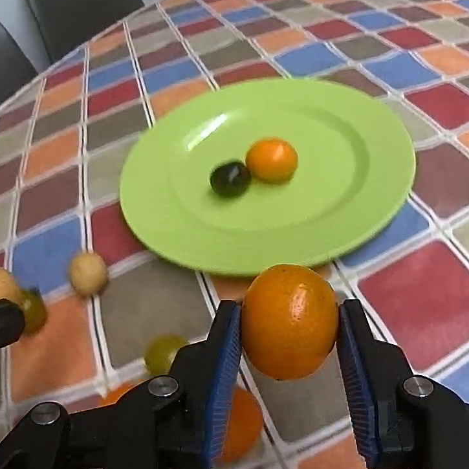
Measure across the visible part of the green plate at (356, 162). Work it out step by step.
Physical span ≈ 21.4 cm
Edges: (120, 199), (413, 152)
Apparent span = √((413 - 120)² + (199 - 152)²) = 297 px
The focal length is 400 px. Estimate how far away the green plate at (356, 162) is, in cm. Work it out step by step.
Distance = focal length × physical span / apparent span = 400 × 21.4 / 297 = 28.8 cm
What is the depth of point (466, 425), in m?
0.061
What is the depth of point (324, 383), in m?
0.188
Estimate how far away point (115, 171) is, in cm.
32.7
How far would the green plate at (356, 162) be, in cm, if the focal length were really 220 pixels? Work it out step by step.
Distance = focal length × physical span / apparent span = 220 × 21.4 / 297 = 15.9 cm
